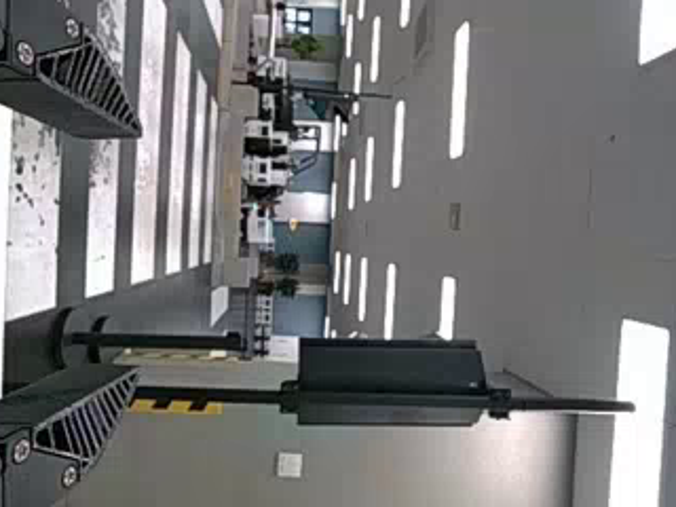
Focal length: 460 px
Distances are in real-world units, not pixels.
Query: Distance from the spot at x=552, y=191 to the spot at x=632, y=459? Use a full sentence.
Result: In the real scene, the spot at x=632, y=459 and the spot at x=552, y=191 are separated by 5.0 feet, point to point.
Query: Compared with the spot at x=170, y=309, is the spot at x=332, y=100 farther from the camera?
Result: Yes.
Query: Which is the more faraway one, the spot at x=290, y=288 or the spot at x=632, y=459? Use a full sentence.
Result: Out of the spot at x=290, y=288 and the spot at x=632, y=459, the one further from the camera is the spot at x=290, y=288.
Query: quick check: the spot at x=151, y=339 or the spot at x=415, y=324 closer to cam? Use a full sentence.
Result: Between the spot at x=151, y=339 and the spot at x=415, y=324, the one that comes first in depth is the spot at x=151, y=339.
